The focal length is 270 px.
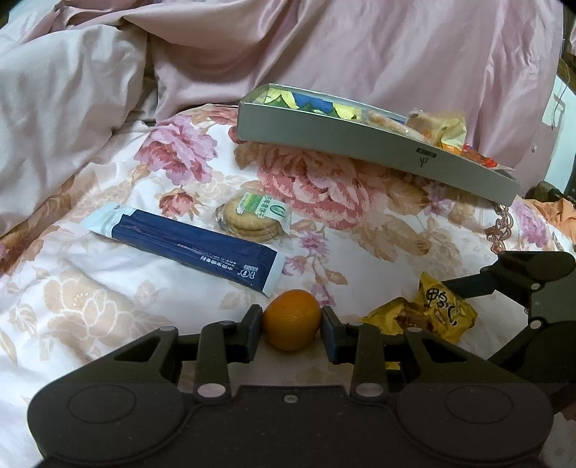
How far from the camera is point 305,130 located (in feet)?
0.728

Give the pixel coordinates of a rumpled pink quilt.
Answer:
(72, 119)

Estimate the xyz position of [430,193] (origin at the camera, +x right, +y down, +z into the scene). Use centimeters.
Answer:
(16.2, -6.2, 27.8)

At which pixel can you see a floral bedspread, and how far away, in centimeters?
(360, 230), 25.5 centimeters

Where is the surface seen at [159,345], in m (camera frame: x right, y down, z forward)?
(-0.044, 0.033, 0.078)

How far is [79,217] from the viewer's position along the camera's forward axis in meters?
0.195

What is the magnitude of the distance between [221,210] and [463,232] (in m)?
0.288

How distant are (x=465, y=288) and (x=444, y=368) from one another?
151 millimetres

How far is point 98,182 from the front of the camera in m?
0.240

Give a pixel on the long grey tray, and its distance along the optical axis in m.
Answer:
(360, 151), 0.233 m

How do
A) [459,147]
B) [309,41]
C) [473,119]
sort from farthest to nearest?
[473,119] > [309,41] > [459,147]

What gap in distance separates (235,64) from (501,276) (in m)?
0.479

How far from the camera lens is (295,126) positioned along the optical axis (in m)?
0.220

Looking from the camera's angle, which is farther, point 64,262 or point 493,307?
point 493,307

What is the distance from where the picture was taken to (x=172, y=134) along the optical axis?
26.4 centimetres

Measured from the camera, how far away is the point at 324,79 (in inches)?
19.35

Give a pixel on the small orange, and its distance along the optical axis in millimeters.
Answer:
[292, 319], 132 millimeters

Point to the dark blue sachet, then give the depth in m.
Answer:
(191, 248), 0.180 m

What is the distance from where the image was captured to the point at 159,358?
7.0cm

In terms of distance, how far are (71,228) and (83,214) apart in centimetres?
2.5

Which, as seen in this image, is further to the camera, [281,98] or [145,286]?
[281,98]

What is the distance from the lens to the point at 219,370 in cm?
6.8
